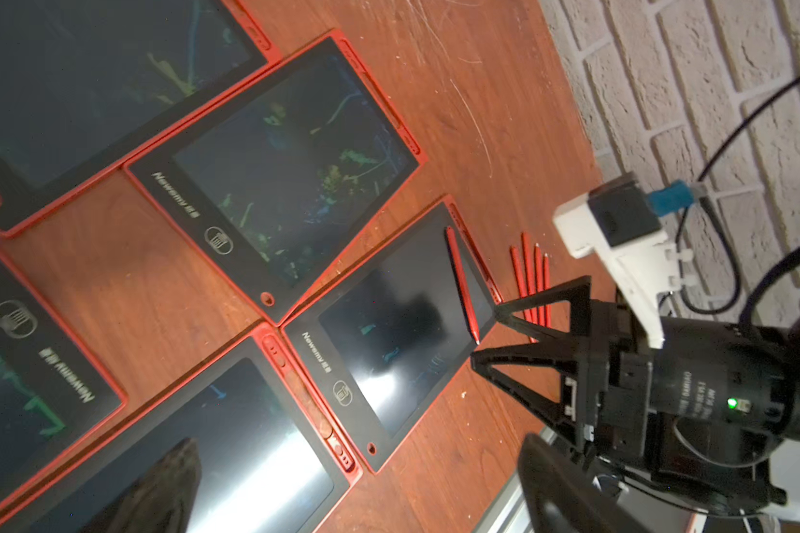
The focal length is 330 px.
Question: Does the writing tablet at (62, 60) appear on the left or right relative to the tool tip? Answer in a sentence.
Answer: To grasp the writing tablet at (62, 60), the jaws have to slide left.

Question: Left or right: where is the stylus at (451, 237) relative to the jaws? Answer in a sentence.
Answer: In the photo, the stylus at (451, 237) is found to the right of the gripper.

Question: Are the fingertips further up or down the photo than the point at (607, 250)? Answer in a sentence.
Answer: In the photo, the fingertips appear further down.

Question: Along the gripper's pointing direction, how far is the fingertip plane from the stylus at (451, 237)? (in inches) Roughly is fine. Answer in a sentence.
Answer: The approach-axis offset between the TCP and the stylus at (451, 237) is 10in.

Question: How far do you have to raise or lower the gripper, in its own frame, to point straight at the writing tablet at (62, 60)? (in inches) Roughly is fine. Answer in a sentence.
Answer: For the arm to point straight at the writing tablet at (62, 60), its up/down shift in the tool frame is 4in up.

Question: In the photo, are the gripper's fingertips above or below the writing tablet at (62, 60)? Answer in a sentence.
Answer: In the photo, the gripper's fingertips are below the writing tablet at (62, 60).

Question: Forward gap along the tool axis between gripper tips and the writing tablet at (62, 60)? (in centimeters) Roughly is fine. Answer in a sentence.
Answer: The approach-axis offset between the TCP and the writing tablet at (62, 60) is 17cm.

